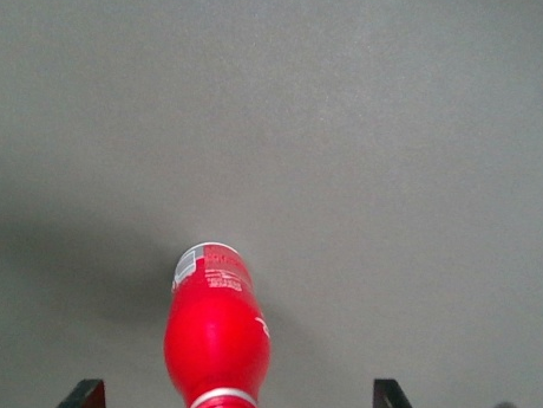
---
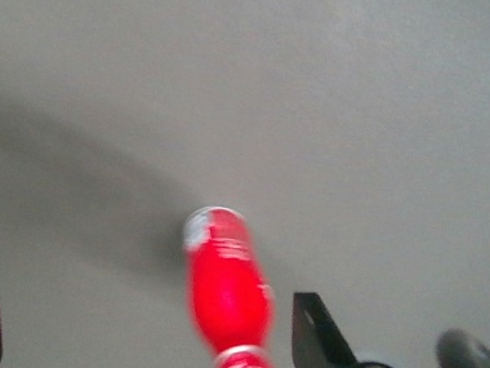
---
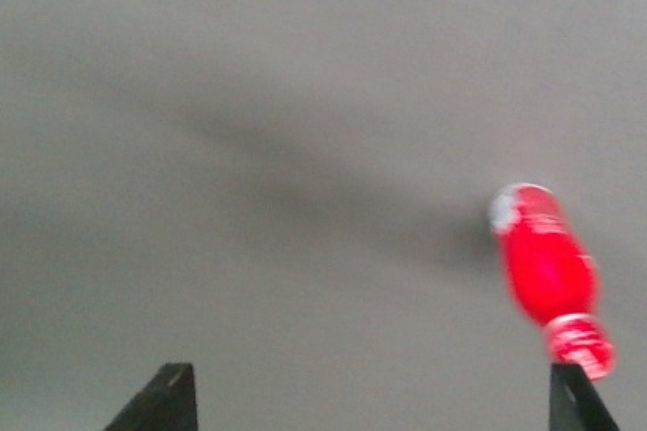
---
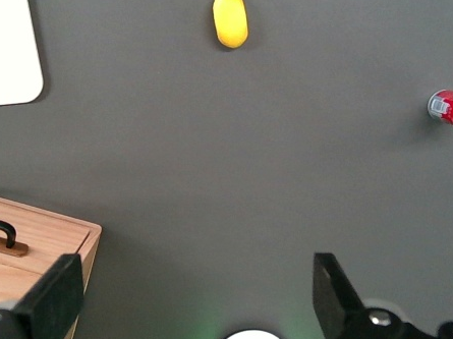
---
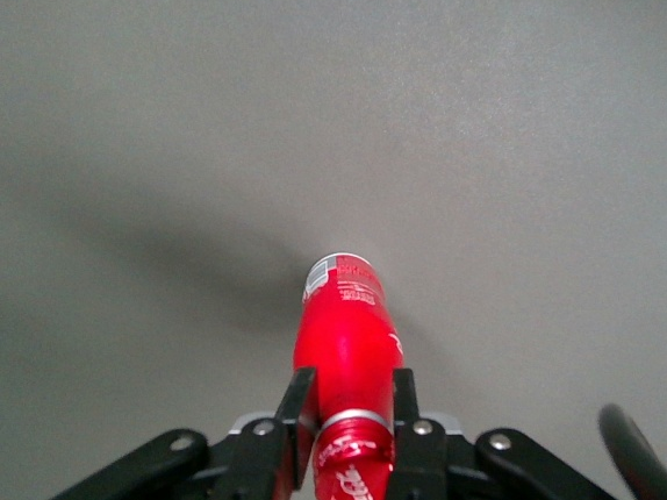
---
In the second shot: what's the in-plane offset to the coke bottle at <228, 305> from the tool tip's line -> 4.1 centimetres right, 6.2 centimetres down
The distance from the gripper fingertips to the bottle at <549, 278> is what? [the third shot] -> 19.7 centimetres
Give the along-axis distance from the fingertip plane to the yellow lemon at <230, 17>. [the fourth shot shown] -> 42.1 centimetres
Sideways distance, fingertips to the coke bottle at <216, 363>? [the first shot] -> 0.8 centimetres left
